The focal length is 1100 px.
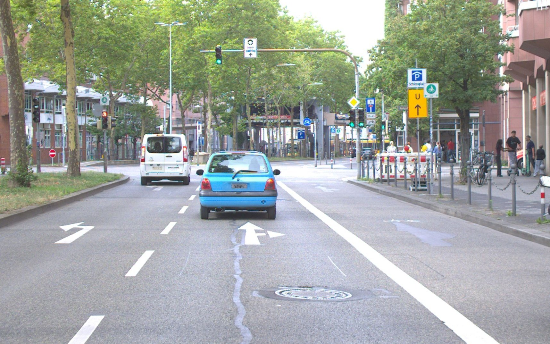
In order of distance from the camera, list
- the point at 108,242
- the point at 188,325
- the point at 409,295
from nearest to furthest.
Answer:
the point at 188,325 < the point at 409,295 < the point at 108,242

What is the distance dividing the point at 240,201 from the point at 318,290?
33.2 feet

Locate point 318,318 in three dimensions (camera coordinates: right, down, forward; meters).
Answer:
(0.38, 1.27, 9.60)

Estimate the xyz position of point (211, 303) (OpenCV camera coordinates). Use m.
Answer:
(-0.60, 1.23, 10.35)

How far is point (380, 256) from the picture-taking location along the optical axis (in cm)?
1474

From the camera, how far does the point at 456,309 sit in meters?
10.2

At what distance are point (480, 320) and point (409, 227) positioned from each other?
10260 millimetres

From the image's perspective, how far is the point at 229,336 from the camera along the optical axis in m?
8.69

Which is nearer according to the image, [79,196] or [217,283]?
[217,283]

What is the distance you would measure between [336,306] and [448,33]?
91.6 ft

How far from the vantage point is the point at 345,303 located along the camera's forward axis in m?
10.4

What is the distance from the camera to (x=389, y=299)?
10.7 meters

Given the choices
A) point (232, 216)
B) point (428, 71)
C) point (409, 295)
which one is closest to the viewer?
point (409, 295)

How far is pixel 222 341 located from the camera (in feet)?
27.7

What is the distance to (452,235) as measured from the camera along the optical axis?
59.9ft

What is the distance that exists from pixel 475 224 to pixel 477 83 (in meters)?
18.7

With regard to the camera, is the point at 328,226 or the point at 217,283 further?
the point at 328,226

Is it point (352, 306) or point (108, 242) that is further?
point (108, 242)

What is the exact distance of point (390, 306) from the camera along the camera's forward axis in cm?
1030

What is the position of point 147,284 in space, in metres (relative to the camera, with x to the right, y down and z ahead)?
(-1.34, 1.19, 11.64)

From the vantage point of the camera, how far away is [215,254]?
14.8m

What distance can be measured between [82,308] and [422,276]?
439 cm

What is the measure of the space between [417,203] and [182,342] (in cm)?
1971
